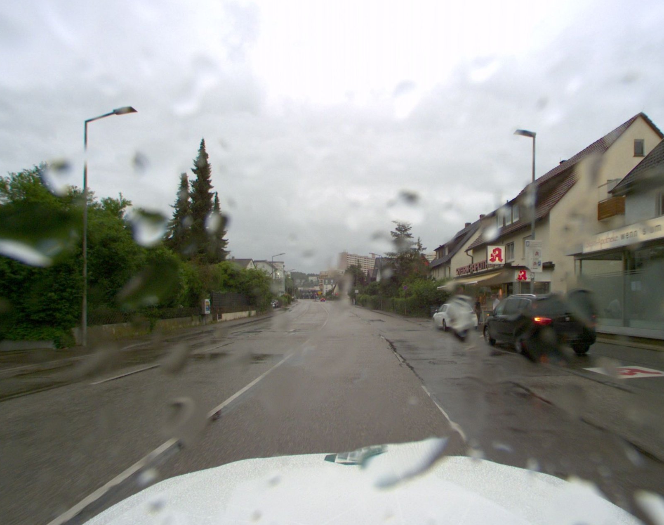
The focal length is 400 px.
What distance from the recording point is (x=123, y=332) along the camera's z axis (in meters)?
18.4

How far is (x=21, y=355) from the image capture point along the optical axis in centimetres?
1404

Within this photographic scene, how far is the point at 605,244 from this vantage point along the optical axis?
43.5ft

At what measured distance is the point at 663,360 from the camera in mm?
8492

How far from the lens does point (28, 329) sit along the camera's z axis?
556 inches

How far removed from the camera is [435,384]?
706cm

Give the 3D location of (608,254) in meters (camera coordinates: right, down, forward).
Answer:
(10.85, -0.29, 15.24)

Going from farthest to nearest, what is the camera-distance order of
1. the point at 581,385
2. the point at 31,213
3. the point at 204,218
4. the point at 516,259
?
1. the point at 204,218
2. the point at 516,259
3. the point at 31,213
4. the point at 581,385

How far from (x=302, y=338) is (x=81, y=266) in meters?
8.76

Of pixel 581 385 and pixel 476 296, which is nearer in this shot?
pixel 581 385

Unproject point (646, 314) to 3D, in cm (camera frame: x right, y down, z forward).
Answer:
(990, 160, 1197)

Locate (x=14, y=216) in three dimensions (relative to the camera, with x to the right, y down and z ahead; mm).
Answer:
(-12629, -1730, 16902)

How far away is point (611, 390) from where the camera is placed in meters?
6.32

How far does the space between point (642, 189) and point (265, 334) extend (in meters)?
17.3

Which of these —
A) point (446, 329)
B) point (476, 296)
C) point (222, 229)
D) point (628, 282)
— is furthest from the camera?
point (222, 229)

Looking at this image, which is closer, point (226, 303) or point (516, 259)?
point (516, 259)

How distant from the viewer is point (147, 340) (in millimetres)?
16854

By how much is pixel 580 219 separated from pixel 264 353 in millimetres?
19485

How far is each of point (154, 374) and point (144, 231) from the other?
1538 cm

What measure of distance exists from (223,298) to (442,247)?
26.8 metres

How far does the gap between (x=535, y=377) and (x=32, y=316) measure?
15.7 m

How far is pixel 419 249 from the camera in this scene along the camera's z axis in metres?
59.9

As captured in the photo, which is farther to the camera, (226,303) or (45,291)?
(226,303)
